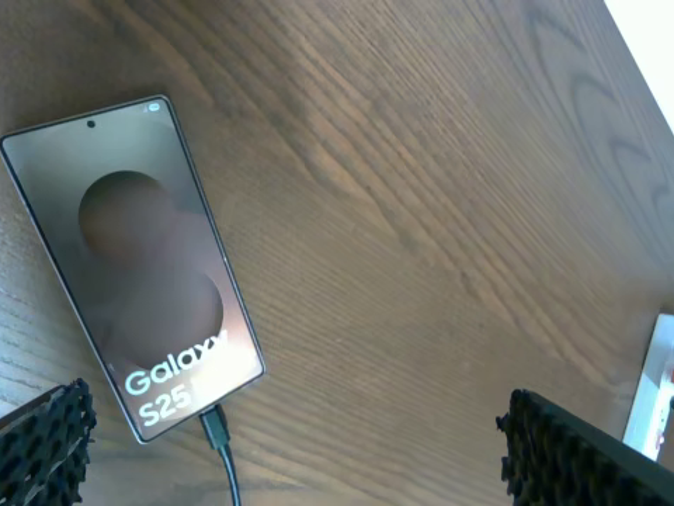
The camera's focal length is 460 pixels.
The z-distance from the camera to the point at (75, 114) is 21 cm.
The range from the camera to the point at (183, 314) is 23 cm.
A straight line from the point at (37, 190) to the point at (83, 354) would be 8 cm long.
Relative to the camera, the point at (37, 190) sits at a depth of 19 cm.
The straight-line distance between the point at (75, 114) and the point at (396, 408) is 29 cm.
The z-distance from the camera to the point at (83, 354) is 22 cm.
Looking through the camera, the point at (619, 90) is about 53 cm away.
